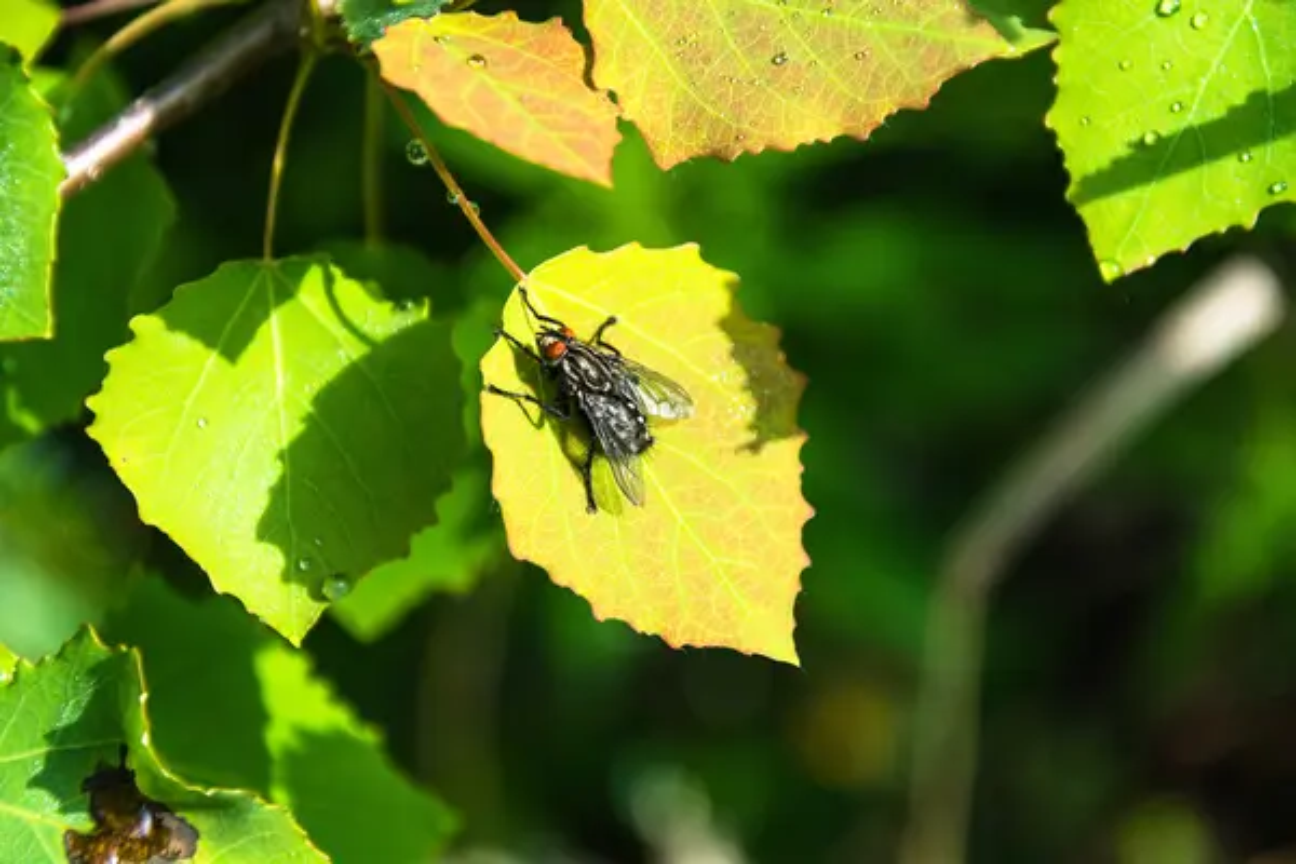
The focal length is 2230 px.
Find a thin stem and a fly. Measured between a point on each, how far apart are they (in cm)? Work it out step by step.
Thin stem: at (284, 147), depth ≈ 16.7 cm
Fly: at (601, 398), depth ≈ 14.7 cm
Gap in the image plane ≈ 3.1 cm
Depth gap = 16.7 - 14.7 = 2.0 cm
Distance = √(gap in the image plane² + depth gap²) = √(3.1² + 2.0²) = 3.7 cm
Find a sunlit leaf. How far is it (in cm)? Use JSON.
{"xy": [690, 467], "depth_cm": 14.6}
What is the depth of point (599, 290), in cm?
15.0
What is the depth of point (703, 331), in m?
0.148
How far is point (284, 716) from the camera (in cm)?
18.2
